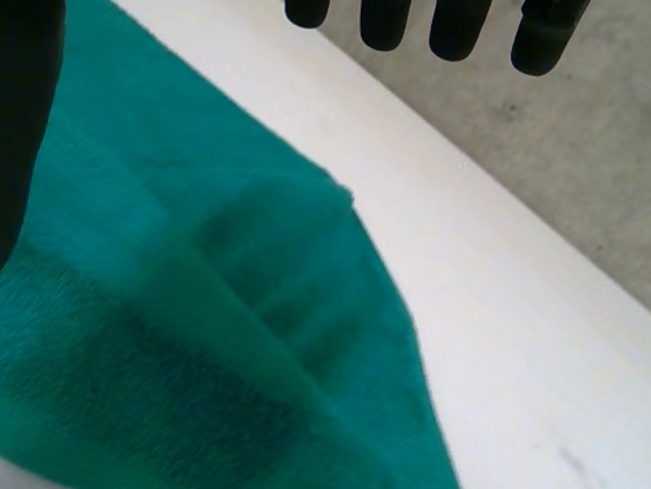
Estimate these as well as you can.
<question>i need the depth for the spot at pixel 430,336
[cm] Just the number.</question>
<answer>34.9</answer>
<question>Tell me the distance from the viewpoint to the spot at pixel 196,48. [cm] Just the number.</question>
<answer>46.0</answer>
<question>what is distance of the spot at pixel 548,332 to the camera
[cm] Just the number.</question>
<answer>45.1</answer>
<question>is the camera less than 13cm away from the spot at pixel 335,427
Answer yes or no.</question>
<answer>No.</answer>
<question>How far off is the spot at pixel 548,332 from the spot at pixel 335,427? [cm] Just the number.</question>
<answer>27.2</answer>
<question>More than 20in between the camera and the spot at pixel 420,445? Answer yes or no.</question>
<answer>No.</answer>
